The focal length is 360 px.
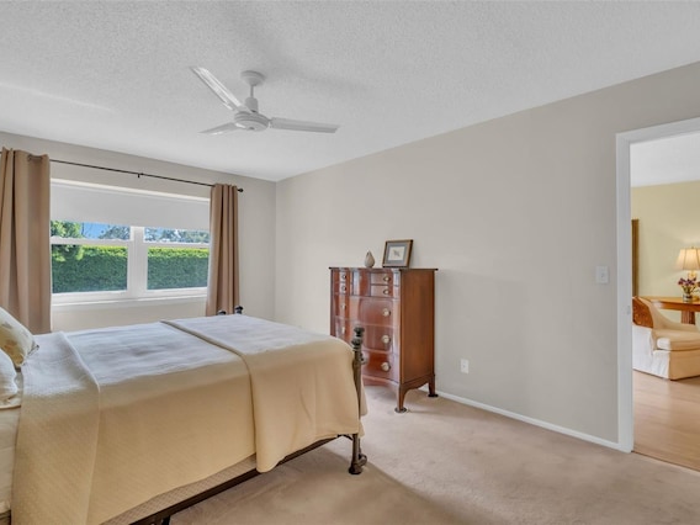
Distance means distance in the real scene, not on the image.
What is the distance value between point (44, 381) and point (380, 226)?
3.03 meters

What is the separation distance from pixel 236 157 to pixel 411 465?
143 inches

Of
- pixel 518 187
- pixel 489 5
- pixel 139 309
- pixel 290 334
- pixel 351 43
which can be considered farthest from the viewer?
pixel 139 309

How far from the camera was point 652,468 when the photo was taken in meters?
2.07

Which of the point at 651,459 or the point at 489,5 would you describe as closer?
the point at 489,5

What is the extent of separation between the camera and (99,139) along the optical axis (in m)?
3.69

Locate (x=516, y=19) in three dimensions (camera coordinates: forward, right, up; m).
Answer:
(1.76, 0.84, 1.22)

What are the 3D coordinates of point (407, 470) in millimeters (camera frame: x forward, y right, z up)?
(2112, 345, -1232)

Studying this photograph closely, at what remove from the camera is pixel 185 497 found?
5.15 feet

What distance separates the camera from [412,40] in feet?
6.41

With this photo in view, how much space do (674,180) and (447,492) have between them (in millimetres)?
5433

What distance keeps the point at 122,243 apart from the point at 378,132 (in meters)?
3.24

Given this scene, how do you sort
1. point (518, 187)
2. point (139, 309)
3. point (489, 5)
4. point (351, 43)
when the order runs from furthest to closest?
point (139, 309) → point (518, 187) → point (351, 43) → point (489, 5)

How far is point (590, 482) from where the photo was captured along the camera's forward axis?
1953 mm

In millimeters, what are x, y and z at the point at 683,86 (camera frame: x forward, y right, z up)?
(2121, 2060, 1084)

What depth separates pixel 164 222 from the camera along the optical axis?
4.50m

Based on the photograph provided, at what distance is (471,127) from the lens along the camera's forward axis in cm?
314

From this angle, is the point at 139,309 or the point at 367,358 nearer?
the point at 367,358

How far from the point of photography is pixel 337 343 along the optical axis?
2.21 metres

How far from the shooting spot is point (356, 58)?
2.15m

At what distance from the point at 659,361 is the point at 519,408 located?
226cm

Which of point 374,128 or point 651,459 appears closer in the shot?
point 651,459

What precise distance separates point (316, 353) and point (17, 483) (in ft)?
4.07
